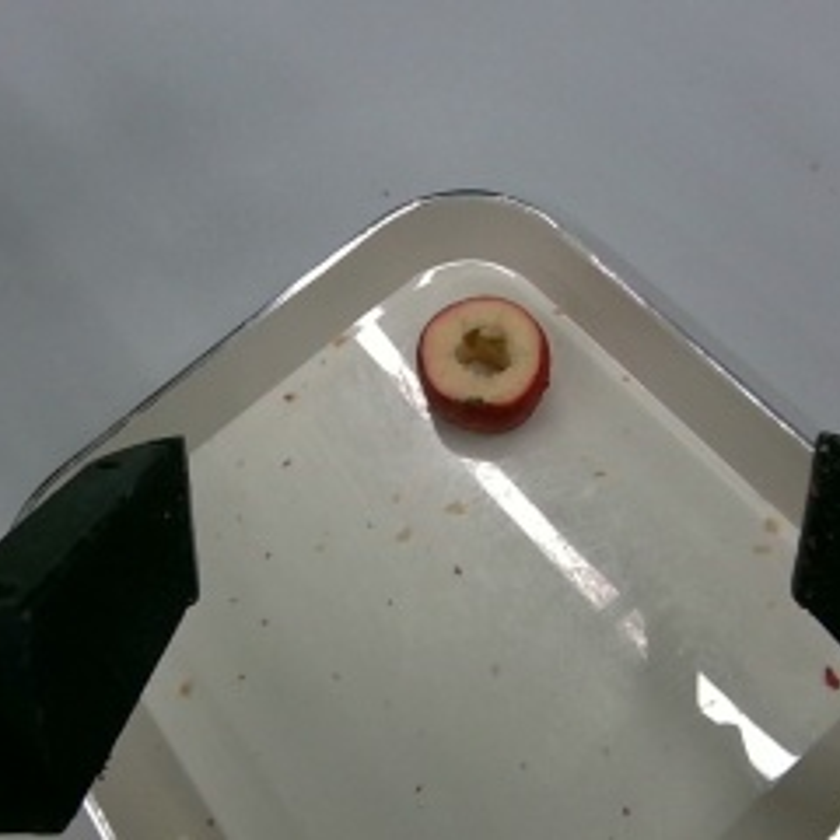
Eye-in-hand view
narrower than 4.4 cm, the fruit at x=481, y=344?
Yes
Find the depth of the fruit at x=481, y=344. Tell me briefly.
The camera is 16.7 cm from the fruit at x=481, y=344.
